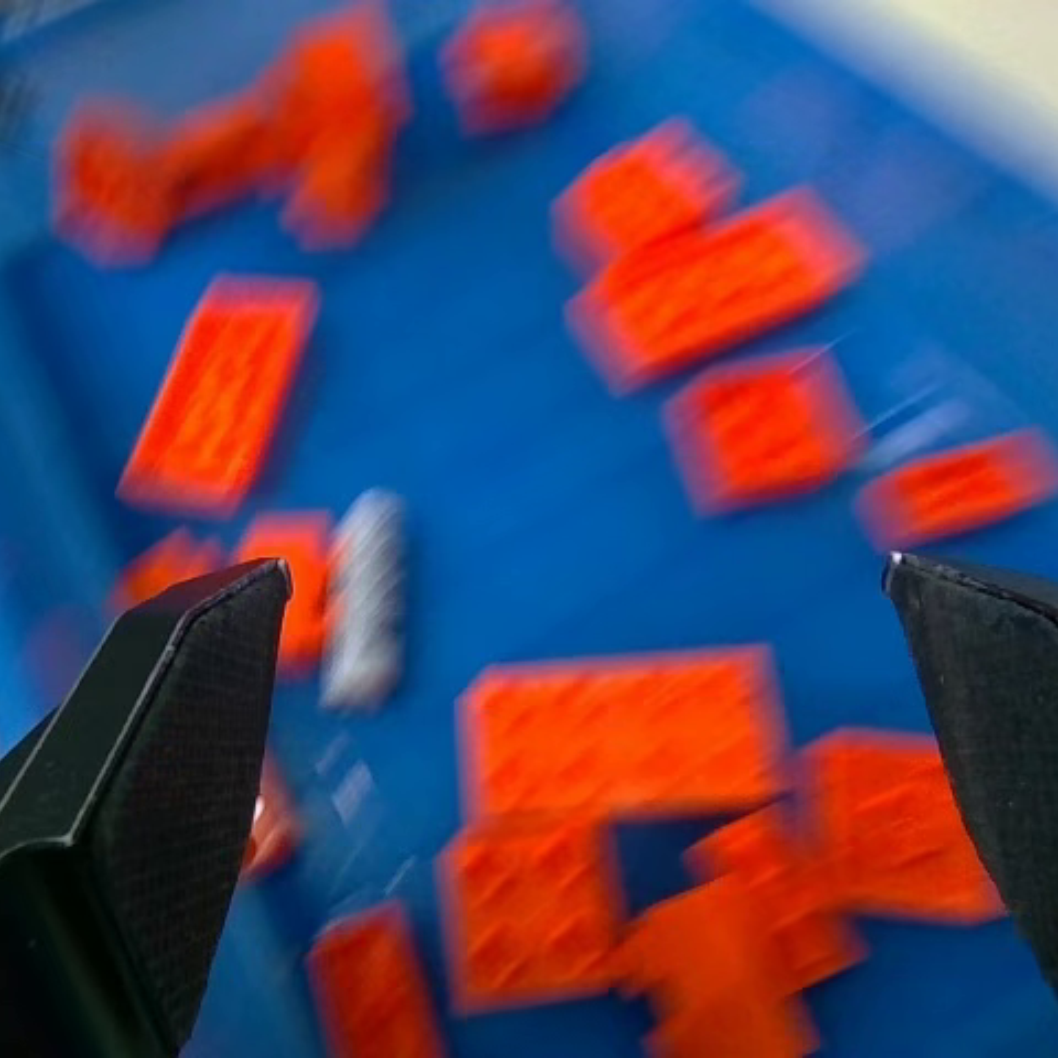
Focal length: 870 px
2 inches: is the orange brick seen at [527, 887] wider than that?
=> no
